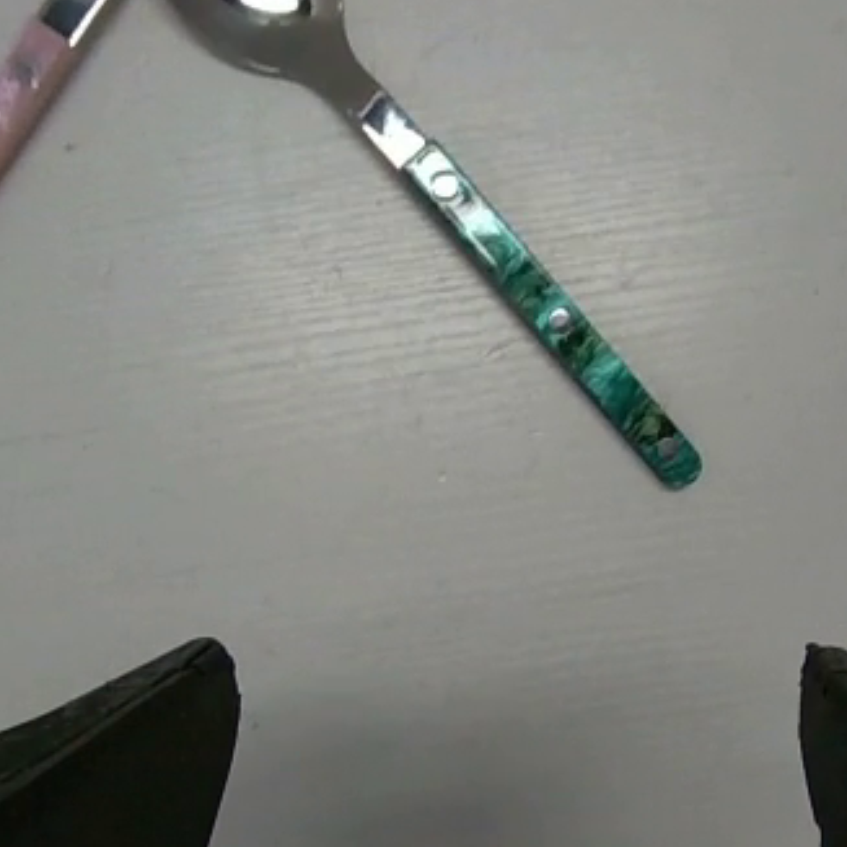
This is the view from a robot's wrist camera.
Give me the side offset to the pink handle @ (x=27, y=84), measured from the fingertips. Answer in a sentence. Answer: Seen from the wrist camera, the pink handle is offset from the fingertips by 0.127 m to the left.
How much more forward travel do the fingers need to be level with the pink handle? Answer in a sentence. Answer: The gripper's remaining advance to be level with the pink handle is 0.169 m.
